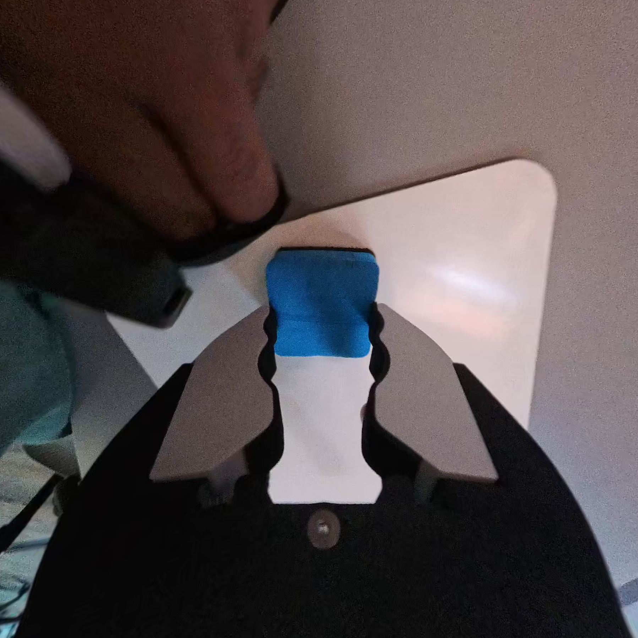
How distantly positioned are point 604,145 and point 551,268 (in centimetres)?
5.2

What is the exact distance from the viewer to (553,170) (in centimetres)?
12.3

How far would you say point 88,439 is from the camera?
214mm

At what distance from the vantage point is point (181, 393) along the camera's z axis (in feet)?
0.27

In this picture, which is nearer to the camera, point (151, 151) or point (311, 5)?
point (151, 151)

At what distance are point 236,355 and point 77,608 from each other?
6.3 centimetres

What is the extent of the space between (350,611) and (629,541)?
15.79 inches

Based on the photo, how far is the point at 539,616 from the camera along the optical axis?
0.04m

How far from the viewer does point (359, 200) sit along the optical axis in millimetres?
132

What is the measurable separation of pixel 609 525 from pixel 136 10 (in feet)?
1.38

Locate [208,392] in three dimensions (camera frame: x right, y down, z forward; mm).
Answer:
(-32, 21, 82)

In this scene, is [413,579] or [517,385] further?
[517,385]

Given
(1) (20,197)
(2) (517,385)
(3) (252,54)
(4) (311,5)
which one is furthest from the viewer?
(2) (517,385)

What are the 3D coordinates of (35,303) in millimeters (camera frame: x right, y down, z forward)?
(-146, -8, 150)

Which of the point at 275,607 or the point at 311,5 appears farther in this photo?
the point at 311,5

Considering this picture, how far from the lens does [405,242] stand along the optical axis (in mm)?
139

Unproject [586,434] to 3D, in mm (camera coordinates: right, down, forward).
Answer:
(187, 81, 195)

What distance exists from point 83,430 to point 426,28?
0.30 meters

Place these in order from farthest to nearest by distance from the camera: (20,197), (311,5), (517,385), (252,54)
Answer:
(517,385) > (311,5) > (252,54) > (20,197)

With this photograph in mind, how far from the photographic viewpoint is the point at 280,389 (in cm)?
18.4

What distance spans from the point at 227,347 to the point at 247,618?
0.236 feet

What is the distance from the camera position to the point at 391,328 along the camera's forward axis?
4.27 inches

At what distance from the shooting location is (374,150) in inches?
4.80
